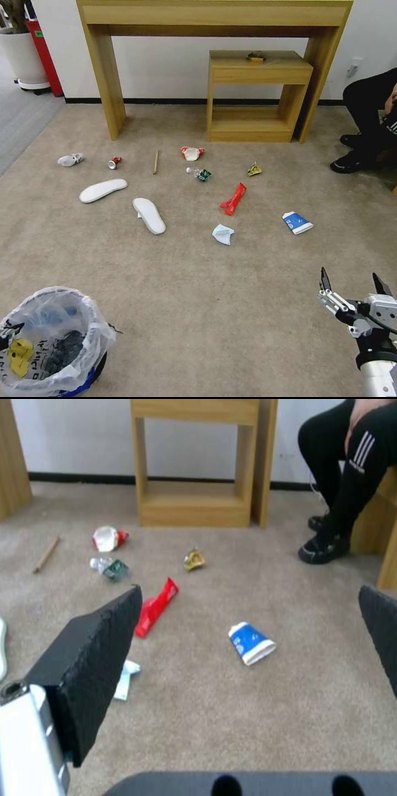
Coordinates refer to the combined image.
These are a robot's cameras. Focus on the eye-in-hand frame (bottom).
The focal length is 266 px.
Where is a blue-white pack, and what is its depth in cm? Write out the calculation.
Pixel: (251, 643)
Edges: (236, 649), (261, 633)
Span in the image = sqrt((261 - 236)^2 + (649 - 633)^2) = 30 px
Real span ≈ 9.1 cm
Depth = focal length * real span / span in the image = 266 * 9.1 / 30 = 80.7 cm
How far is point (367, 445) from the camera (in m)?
0.865
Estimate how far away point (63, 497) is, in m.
1.576
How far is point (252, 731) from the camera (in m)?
0.602
